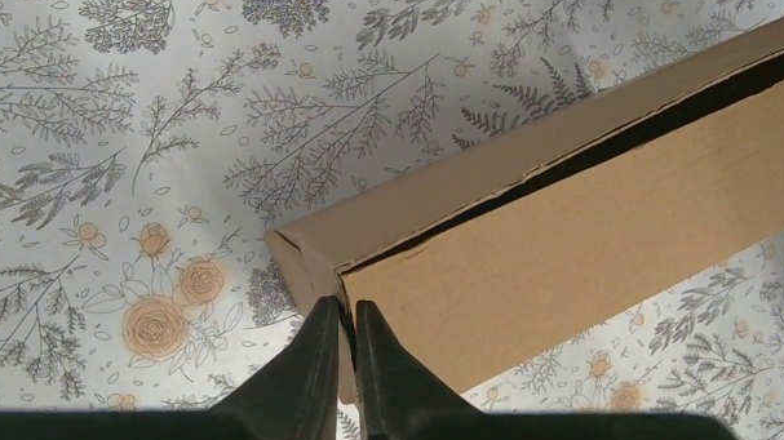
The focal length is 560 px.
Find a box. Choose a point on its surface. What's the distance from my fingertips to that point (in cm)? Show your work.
Where the fingertips would meet: pixel (351, 306), depth ≈ 14.9 cm
Box: pixel (503, 247), depth ≈ 19.5 cm
Ahead = object depth - fingertip depth = 19.5 - 14.9 = 4.6 cm
Right of the fingertips ≈ 5.3 cm
Down from the fingertips ≈ -1.5 cm
Distance = sqrt(ahead^2 + right^2 + down^2) = sqrt(4.6^2 + 5.3^2 + (-1.5)^2) = 7.2 cm
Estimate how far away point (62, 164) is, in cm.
33.3
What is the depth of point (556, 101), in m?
0.403
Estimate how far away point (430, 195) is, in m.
0.202
